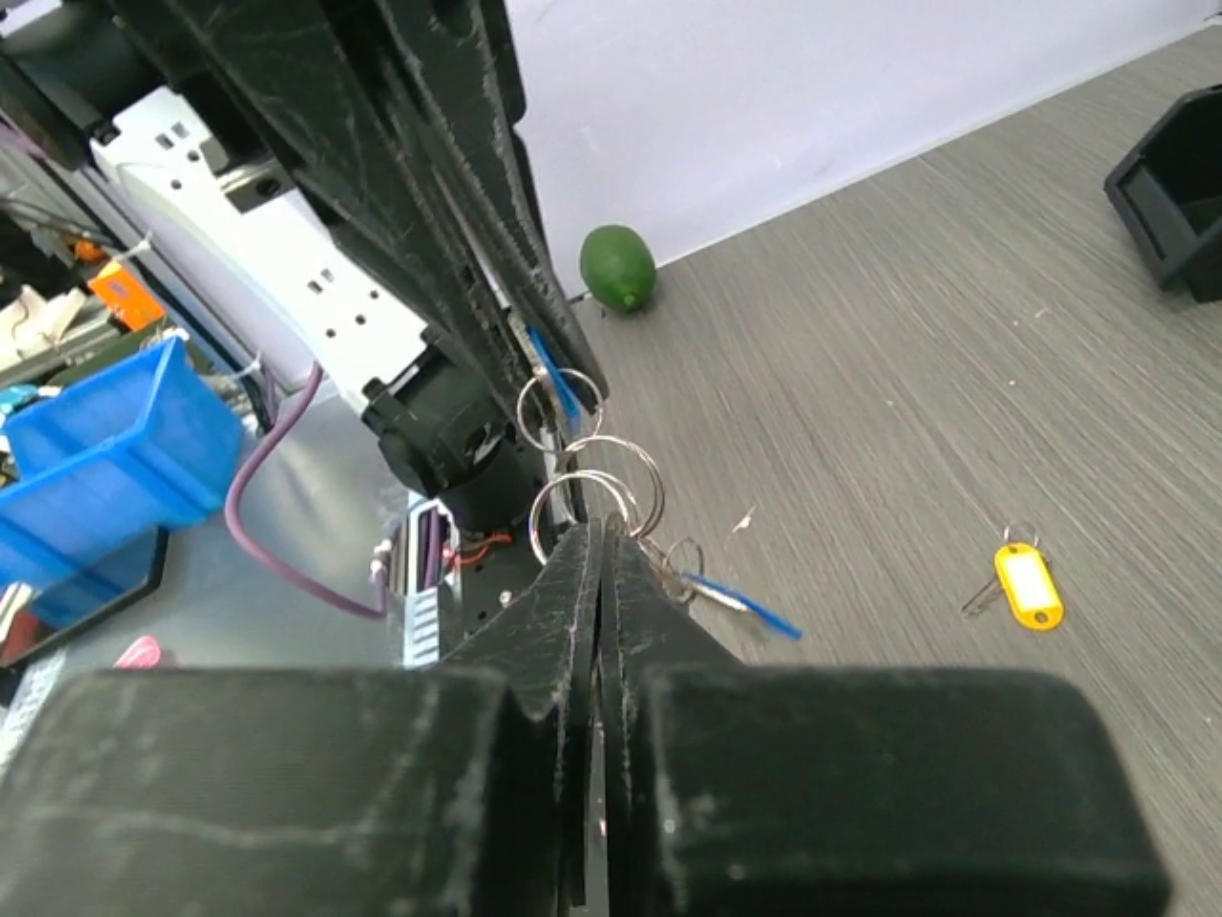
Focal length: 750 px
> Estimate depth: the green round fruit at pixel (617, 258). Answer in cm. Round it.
63cm
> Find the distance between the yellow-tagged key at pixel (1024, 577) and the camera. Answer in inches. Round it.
15in
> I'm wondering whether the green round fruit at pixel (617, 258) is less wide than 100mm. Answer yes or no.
yes
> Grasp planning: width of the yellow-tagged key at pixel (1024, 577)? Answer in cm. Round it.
2cm
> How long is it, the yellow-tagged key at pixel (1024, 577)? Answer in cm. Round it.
5cm
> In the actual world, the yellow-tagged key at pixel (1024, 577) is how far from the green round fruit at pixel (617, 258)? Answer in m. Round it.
0.40m
